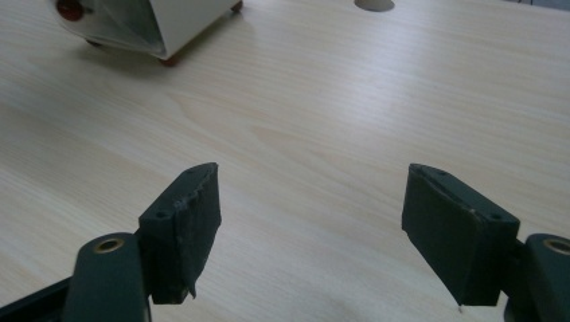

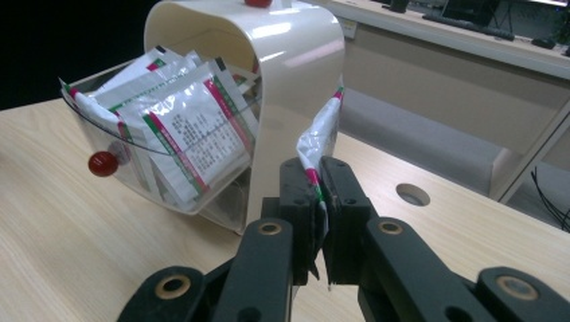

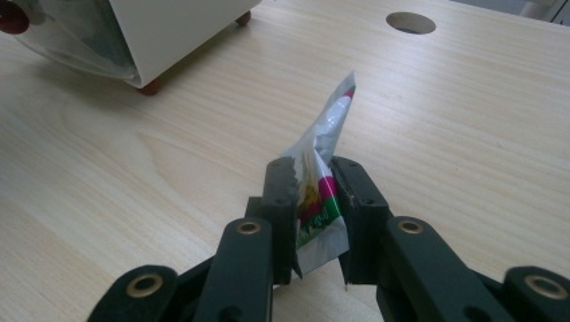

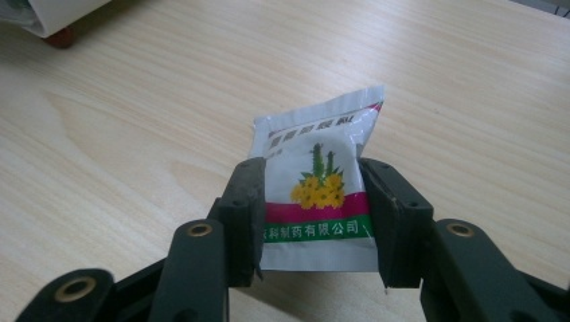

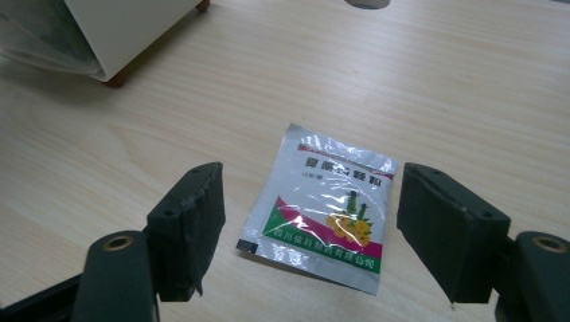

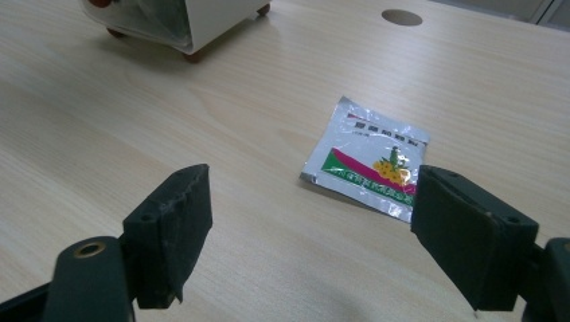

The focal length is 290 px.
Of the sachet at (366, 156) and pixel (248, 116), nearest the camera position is the sachet at (366, 156).
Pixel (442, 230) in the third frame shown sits 14.8 cm from the camera.
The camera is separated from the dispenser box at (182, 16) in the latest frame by 21.6 cm.
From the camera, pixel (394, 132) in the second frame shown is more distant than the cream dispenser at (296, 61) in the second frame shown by 179.9 cm.
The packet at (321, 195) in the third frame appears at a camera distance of 8.7 cm.
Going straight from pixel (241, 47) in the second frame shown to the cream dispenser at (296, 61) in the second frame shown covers 8.5 cm.
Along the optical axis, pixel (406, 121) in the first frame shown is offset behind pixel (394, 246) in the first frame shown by 6.3 cm.
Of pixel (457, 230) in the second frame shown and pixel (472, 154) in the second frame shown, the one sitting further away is pixel (472, 154) in the second frame shown.
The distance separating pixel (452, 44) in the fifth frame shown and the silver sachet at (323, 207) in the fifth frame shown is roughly 21.1 cm.
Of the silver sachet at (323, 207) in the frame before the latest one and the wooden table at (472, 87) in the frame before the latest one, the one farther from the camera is the wooden table.
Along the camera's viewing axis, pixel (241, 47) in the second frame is 29.1 cm out.
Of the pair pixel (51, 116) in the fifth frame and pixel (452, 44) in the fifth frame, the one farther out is pixel (452, 44) in the fifth frame.
